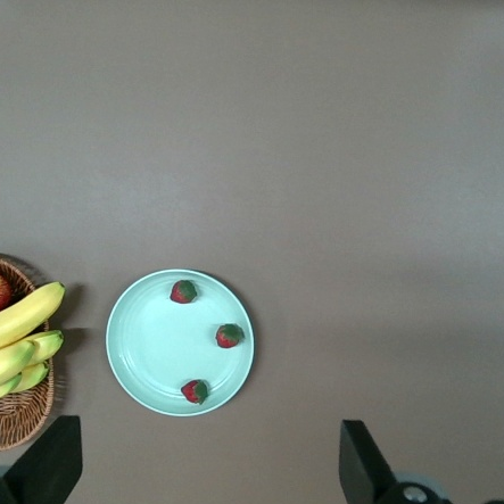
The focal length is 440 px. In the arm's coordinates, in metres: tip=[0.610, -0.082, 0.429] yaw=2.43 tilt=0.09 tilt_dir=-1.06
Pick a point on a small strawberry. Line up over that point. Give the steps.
Small strawberry: at (193, 389)
Spot straight below the gripper: (259, 305)
Gap right in the picture ≈ -0.088 m
Gap up in the picture ≈ -0.108 m
Picture right, in the arm's axes = (cos(yaw), sin(yaw)) = (cos(2.43), sin(2.43)) = (-0.757, 0.653)
Picture up, in the arm's axes = (-sin(yaw), cos(yaw)) = (-0.653, -0.757)
Move = gap right × picture right + gap up × picture up = -0.088 × (-0.757, 0.653) + (-0.108) × (-0.653, -0.757) = (0.137, 0.024) m
New position = tip + move = (0.610, -0.082) + (0.137, 0.024) = (0.747, -0.058) m
Distance to move = √(0.137² + 0.024²) = 0.139 m
Lined up before moving (within 0.02 m)? 0.139 ≥ 0.02, so no
